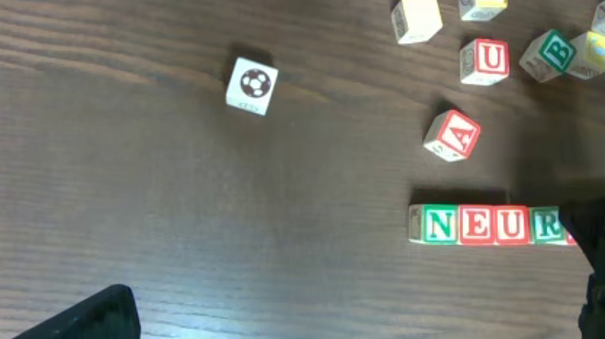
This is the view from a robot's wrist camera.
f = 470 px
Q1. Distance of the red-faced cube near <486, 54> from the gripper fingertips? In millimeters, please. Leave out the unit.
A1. 332

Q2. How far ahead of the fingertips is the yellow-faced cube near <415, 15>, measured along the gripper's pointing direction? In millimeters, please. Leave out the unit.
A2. 315

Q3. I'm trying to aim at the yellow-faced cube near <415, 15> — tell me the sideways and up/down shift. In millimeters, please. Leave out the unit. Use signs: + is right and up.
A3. [+48, +1]

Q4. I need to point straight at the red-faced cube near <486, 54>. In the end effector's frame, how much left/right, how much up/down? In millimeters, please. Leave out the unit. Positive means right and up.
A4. [+108, -30]

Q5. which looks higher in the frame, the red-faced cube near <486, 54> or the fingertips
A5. the red-faced cube near <486, 54>

